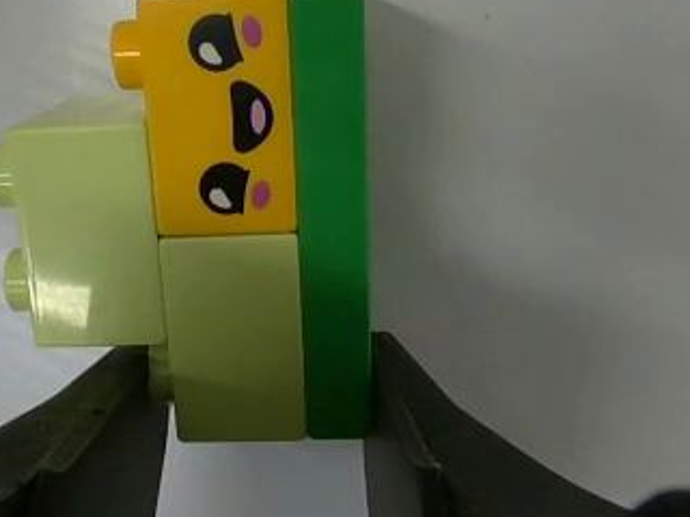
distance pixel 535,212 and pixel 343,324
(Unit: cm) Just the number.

5.0

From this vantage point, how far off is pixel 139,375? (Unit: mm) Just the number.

120

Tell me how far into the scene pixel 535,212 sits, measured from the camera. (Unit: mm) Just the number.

151

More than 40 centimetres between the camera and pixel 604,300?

No

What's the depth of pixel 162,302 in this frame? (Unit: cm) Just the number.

11.6

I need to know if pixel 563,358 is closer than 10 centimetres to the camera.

No

